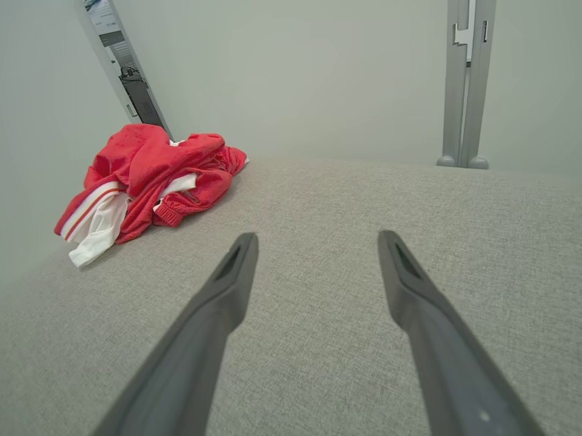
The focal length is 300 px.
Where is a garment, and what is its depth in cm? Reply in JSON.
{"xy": [157, 176], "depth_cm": 36.7}
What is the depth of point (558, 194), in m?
0.294
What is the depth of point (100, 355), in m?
0.250
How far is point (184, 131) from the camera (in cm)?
110.0
